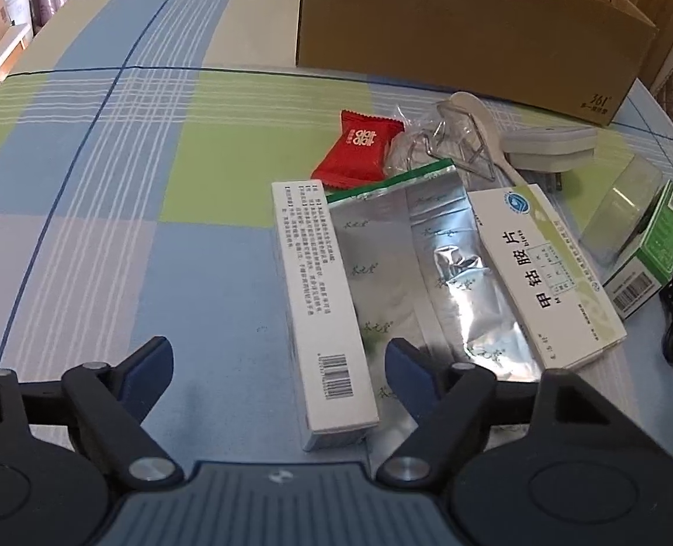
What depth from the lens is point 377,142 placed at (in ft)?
0.88

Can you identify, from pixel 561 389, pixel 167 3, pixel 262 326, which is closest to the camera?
pixel 561 389

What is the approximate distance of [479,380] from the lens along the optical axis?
0.313ft

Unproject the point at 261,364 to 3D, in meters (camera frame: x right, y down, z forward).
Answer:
(-0.035, 0.044, 0.202)

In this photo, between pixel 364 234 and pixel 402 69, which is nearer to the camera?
pixel 364 234

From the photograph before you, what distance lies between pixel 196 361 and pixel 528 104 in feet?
1.21

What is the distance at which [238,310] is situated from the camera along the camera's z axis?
0.706 feet

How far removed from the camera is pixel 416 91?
14.03 inches

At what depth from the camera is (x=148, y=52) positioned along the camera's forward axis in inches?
13.09

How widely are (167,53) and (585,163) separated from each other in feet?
1.19

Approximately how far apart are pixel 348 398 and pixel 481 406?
82mm

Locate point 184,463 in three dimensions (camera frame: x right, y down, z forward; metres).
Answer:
(-0.063, 0.085, 0.168)

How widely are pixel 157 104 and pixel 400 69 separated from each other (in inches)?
8.13

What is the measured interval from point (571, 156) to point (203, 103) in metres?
0.28

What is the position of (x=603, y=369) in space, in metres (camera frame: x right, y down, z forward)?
(0.167, 0.062, 0.229)

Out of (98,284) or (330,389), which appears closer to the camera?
(330,389)

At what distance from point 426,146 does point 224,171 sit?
0.436 ft

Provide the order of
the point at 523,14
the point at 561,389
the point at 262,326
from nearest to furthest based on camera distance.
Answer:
the point at 561,389
the point at 262,326
the point at 523,14

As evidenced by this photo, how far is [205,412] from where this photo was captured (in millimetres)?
183

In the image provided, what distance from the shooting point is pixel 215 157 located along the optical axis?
27.3cm

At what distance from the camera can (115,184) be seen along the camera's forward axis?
24.6cm

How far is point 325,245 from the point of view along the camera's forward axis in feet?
0.65

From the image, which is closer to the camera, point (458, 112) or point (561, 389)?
point (561, 389)
